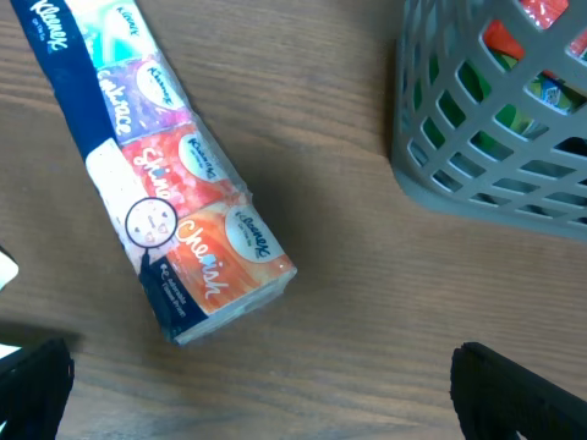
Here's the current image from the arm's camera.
How far away is the Kleenex tissue pack at (162,201) from the hand's fingertips? (in millimetres) Roughly is fine. Answer: 132mm
